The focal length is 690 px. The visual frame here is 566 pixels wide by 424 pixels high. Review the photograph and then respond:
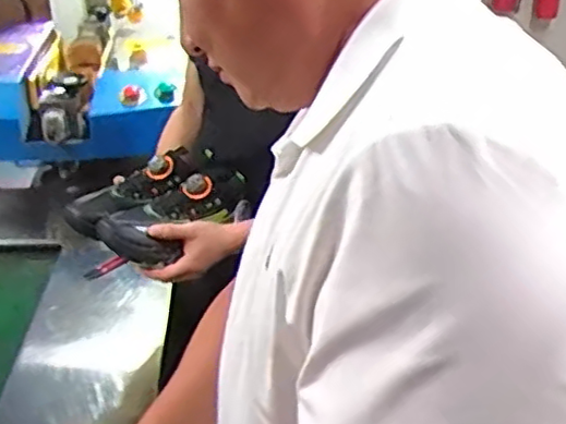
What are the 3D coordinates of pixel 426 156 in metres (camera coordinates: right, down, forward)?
(0.073, -0.028, 0.352)

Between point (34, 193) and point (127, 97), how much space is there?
0.381 m

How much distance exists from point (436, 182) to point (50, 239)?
3.915 feet

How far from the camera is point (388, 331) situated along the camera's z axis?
36.5 centimetres

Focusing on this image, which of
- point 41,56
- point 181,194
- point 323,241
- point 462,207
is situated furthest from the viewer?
point 41,56

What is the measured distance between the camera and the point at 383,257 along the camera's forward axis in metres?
0.362

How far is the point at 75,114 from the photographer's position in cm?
142.5

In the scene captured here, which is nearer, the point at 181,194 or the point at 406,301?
the point at 406,301

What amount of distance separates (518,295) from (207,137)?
0.769 m

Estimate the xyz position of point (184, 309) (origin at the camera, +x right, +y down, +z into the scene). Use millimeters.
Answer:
(-150, 148, 1059)

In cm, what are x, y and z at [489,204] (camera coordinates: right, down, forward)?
(10.3, -0.4, 34.6)

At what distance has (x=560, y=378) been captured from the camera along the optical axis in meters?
0.354

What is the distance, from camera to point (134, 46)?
1.665 m

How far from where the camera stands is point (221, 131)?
3.463ft

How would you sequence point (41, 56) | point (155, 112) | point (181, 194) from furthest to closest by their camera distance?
point (41, 56) → point (155, 112) → point (181, 194)

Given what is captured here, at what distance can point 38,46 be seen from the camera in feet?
5.348

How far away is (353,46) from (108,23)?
50.65 inches

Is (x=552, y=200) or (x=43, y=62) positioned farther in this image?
(x=43, y=62)

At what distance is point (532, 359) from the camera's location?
13.77 inches

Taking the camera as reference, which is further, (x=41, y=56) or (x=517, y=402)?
(x=41, y=56)

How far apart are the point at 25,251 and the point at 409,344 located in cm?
123.6

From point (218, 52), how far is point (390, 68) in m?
0.151

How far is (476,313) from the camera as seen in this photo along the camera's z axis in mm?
346
